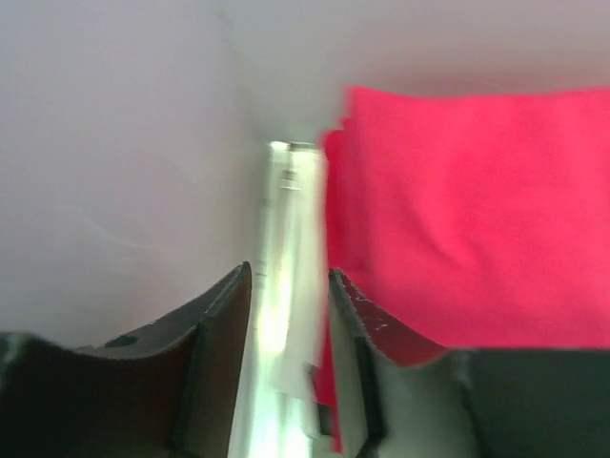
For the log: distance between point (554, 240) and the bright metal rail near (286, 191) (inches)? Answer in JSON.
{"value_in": 8.3}
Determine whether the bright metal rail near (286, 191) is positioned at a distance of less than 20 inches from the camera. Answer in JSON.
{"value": true}
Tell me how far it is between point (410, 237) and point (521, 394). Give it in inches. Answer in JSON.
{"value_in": 7.3}
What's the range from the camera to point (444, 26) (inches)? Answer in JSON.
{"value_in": 8.4}
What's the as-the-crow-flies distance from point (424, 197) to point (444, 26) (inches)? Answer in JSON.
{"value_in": 3.9}
